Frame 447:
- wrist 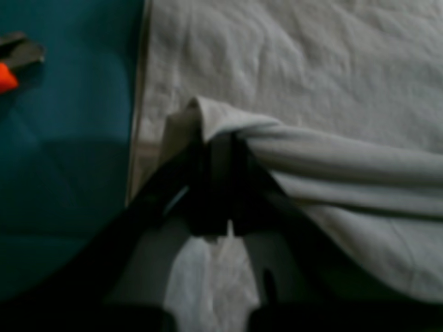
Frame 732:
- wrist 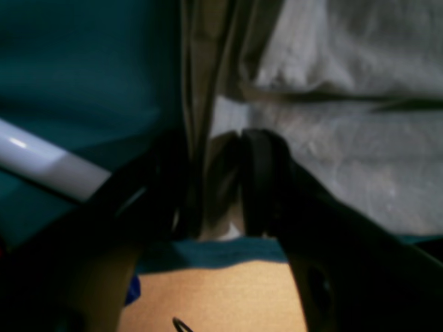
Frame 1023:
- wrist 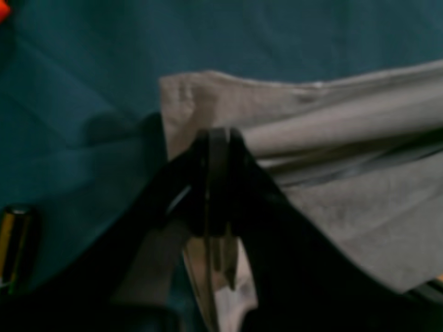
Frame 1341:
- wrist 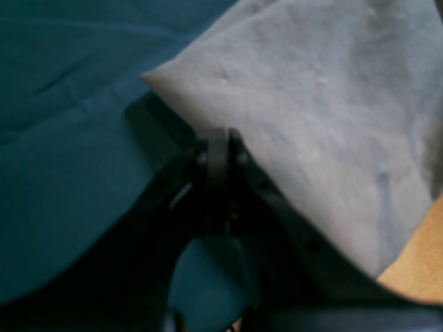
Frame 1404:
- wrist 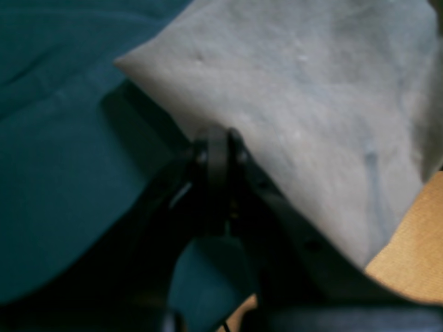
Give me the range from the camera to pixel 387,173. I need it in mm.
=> 155 mm.
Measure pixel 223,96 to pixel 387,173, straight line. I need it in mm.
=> 112 mm.
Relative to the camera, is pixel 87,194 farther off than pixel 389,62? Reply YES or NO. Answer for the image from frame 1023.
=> NO.
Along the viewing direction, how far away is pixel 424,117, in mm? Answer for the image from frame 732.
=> 132 mm.
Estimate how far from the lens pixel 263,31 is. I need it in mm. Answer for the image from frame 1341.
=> 147 mm.
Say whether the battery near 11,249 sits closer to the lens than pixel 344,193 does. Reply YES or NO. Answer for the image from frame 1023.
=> YES.
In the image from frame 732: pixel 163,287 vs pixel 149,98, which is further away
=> Pixel 163,287.
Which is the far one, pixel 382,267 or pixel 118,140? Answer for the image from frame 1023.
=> Pixel 382,267.
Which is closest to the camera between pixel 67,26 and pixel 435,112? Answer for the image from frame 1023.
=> Pixel 67,26.
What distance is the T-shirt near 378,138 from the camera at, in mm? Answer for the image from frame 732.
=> 131 mm.
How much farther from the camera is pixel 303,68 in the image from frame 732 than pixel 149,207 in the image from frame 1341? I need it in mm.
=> 27 mm.
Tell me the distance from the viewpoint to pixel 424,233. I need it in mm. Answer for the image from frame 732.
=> 150 mm.
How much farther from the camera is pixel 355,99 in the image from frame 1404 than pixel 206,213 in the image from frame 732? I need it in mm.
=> 41 mm.
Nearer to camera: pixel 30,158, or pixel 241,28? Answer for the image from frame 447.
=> Pixel 30,158.
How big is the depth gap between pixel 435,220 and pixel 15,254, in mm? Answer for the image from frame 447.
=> 45 mm.
